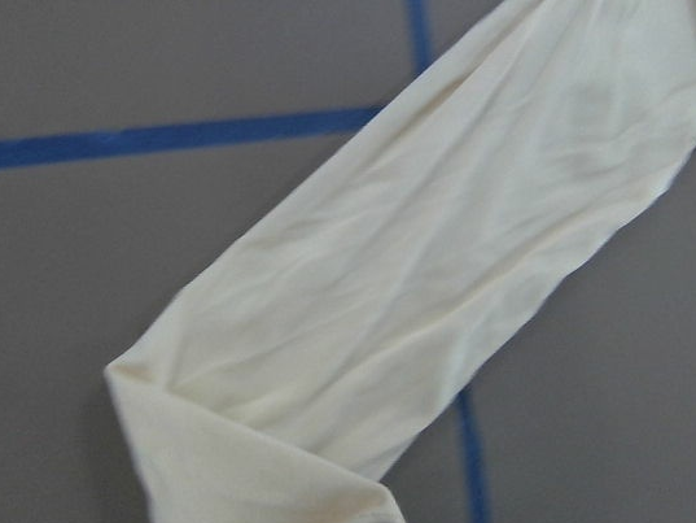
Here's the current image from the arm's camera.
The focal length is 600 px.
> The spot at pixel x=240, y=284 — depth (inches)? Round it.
Somewhere near 8 inches.
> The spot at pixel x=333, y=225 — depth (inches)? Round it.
Somewhere near 9 inches.
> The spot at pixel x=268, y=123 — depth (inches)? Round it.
Somewhere near 9 inches.
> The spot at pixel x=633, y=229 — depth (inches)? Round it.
Somewhere near 11 inches.
